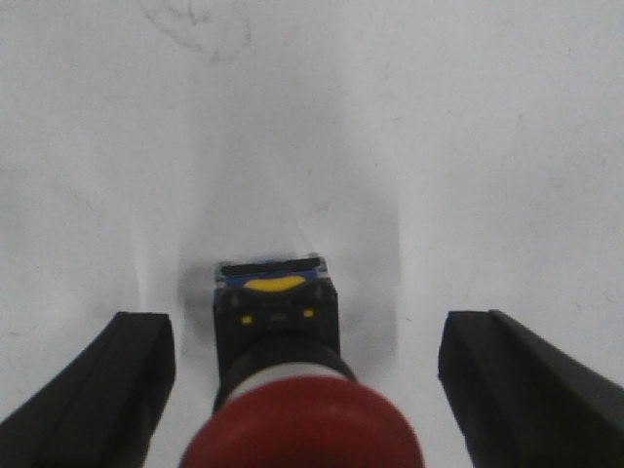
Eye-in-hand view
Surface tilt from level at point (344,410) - 61 degrees
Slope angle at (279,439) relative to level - 33 degrees
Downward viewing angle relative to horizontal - 74 degrees
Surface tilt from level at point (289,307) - 11 degrees
